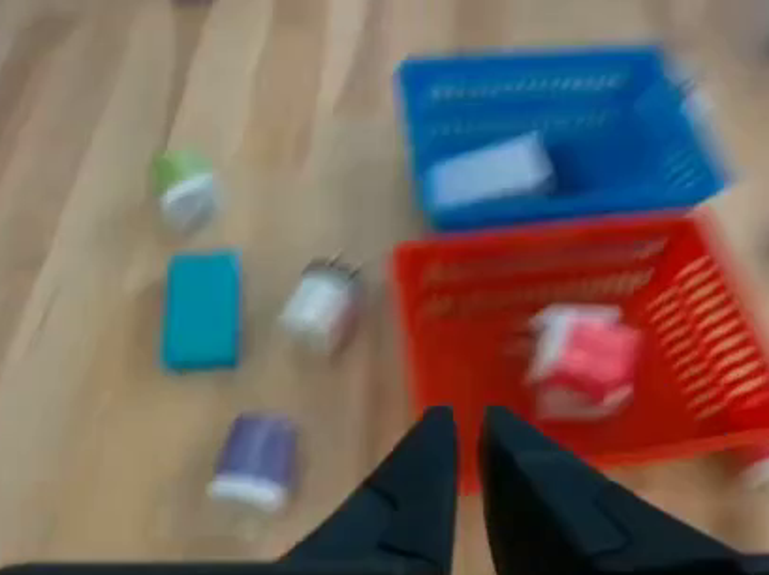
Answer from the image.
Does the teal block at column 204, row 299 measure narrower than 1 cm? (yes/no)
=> no
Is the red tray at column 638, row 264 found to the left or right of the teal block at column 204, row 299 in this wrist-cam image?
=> right
